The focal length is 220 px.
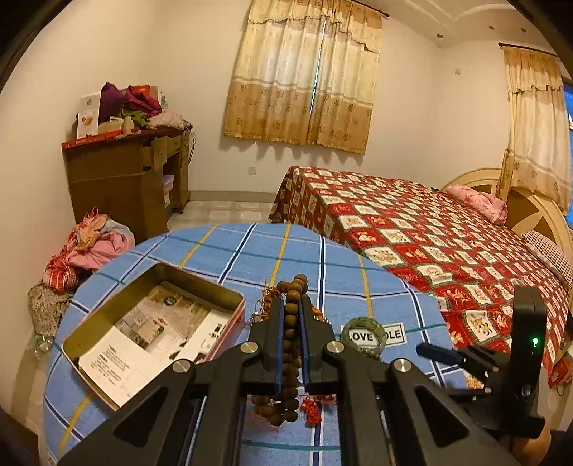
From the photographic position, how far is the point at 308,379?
2.50 inches

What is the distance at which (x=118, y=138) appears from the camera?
0.731 meters

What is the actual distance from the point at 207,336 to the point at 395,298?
28.6 centimetres

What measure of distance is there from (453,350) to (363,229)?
1.573ft

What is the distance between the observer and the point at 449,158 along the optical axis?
6.248ft

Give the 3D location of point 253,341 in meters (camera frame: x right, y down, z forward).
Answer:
(-0.014, 0.036, 0.077)

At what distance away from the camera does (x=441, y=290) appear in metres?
0.380

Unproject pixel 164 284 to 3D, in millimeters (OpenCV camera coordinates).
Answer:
(-189, 56, 295)

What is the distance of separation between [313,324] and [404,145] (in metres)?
2.786

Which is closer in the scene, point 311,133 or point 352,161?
point 311,133

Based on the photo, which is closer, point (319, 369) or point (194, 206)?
point (319, 369)

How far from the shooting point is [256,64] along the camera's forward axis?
1.513 meters

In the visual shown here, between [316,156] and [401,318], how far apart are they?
2179mm

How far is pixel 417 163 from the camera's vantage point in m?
2.303

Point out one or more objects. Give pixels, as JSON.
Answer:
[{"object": "brown wooden bead strand", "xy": [291, 344]}]

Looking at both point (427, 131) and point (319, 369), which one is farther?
point (427, 131)

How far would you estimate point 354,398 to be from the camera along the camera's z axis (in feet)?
0.161

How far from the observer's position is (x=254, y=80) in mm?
1596
